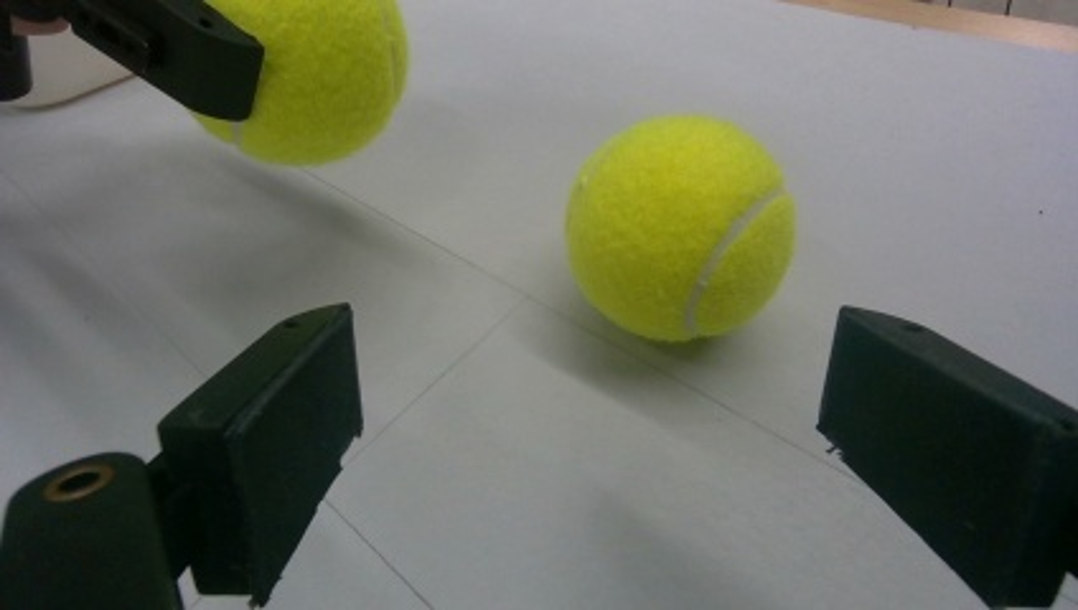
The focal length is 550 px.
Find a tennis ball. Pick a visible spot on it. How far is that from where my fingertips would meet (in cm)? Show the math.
Where the fingertips would meet: at (581, 336), depth ≈ 11.2 cm
Tennis ball: at (680, 219), depth ≈ 13.7 cm
Ahead = object depth - fingertip depth = 13.7 - 11.2 = 2.5 cm
Right of the fingertips ≈ 2.6 cm
Down from the fingertips ≈ -2.7 cm
Total distance = √(ahead² + right² + down²) = √(2.5² + 2.6² + (-2.7)²) = 4.5 cm
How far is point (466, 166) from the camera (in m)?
0.256
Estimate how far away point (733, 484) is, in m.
0.148
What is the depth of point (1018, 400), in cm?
6.4
